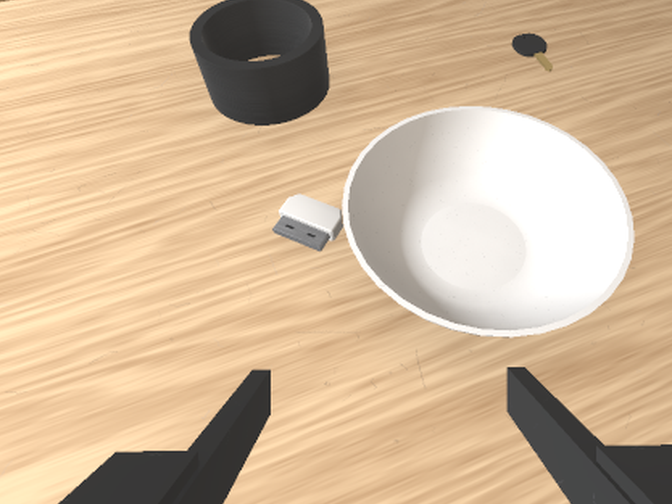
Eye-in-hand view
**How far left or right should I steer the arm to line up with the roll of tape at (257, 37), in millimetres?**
left 98 mm

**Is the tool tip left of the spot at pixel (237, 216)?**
no

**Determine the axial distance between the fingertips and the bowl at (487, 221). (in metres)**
0.135 m

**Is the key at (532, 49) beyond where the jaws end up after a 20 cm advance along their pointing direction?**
yes

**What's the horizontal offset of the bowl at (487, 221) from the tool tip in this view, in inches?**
right 2.5 in

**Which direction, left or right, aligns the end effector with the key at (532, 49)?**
right

